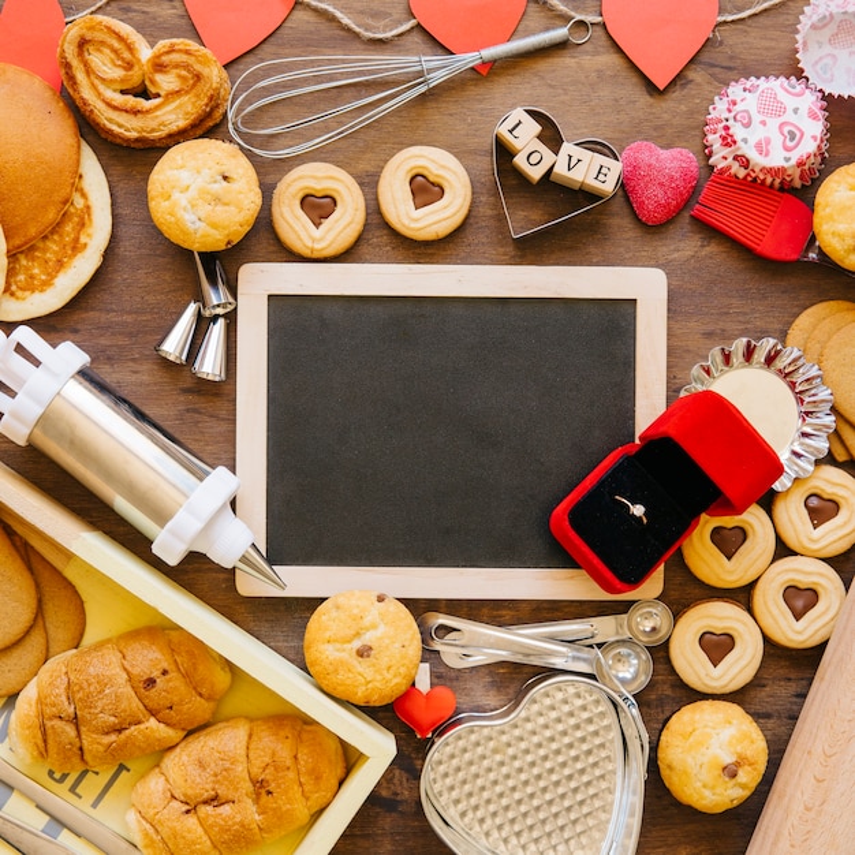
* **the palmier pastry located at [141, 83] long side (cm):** 9
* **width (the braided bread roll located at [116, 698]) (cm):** 6
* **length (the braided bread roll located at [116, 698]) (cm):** 12
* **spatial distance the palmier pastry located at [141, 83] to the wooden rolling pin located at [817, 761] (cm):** 50
